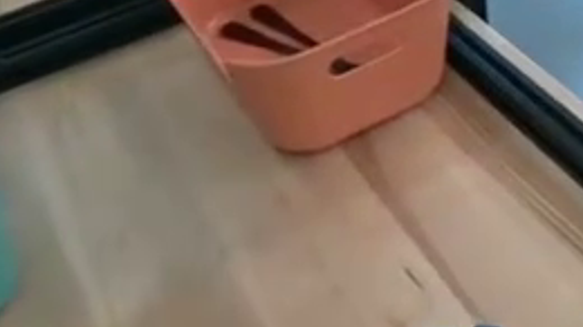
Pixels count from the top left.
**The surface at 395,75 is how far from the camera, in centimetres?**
The depth is 42.6 cm.

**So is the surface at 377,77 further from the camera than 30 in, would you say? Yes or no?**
No.

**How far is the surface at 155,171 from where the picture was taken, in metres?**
Maybe 0.468 m.

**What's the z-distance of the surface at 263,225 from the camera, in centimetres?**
The surface at 263,225 sits about 41.3 cm away.

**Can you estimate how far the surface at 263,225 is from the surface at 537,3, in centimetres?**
Roughly 181.2 cm.

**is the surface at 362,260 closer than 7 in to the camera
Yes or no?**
No.

